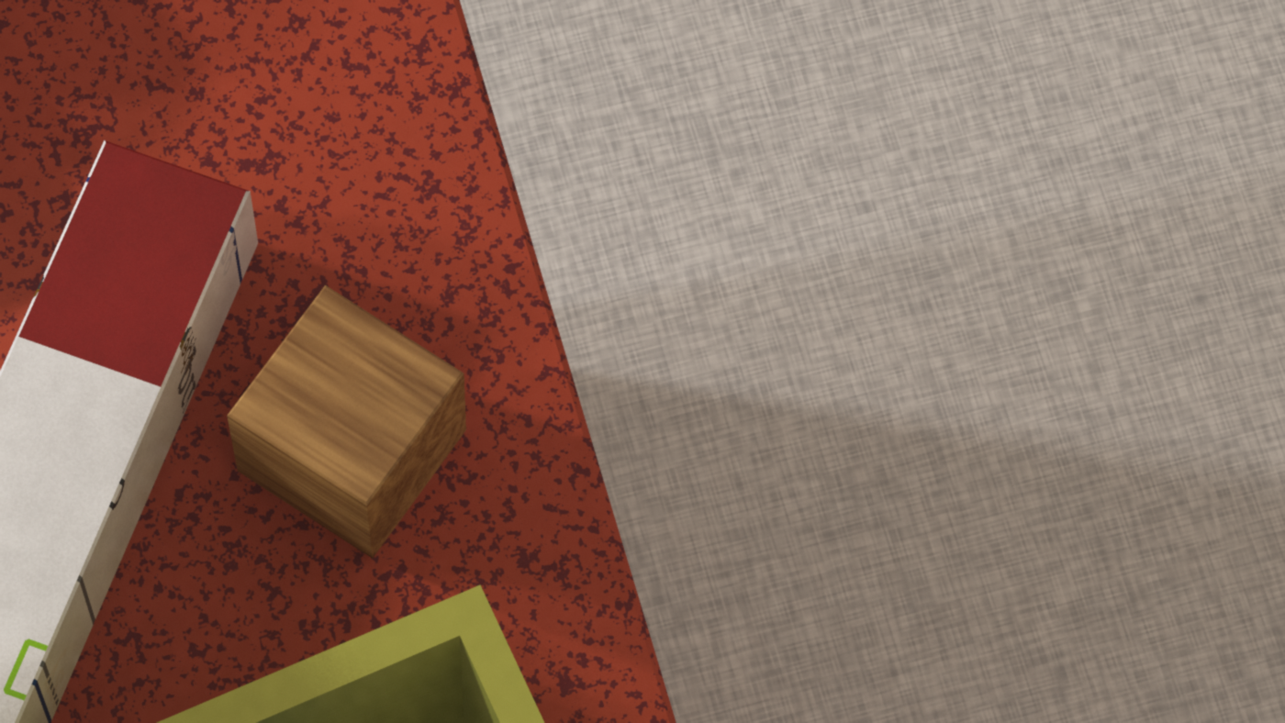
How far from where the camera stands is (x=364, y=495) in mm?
1110

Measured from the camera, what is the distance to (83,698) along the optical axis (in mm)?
1135

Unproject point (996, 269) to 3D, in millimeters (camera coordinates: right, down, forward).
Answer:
(178, -46, 2155)

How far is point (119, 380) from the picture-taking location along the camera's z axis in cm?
112.7

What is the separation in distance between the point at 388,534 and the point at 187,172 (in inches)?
4.38

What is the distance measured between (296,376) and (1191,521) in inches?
41.52

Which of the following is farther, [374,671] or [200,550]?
[200,550]

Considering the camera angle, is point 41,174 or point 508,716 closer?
point 508,716

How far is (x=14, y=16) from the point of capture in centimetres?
120.6

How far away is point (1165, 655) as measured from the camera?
2.08 m

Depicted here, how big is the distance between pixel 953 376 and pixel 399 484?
102.8 centimetres

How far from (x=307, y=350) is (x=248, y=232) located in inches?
2.16

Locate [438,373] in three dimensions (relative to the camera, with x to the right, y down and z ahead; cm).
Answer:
(-5.4, 0.3, 112.3)

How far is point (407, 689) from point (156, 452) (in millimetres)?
109

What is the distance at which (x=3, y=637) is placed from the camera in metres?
1.10

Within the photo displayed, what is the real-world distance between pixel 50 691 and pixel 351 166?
0.17m

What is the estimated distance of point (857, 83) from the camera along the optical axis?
2.19 m

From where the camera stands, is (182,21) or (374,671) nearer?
(374,671)

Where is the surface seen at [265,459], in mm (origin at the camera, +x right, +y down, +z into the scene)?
(-100, 26, 1131)

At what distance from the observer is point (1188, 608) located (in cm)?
209.3

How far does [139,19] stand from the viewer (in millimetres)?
1207
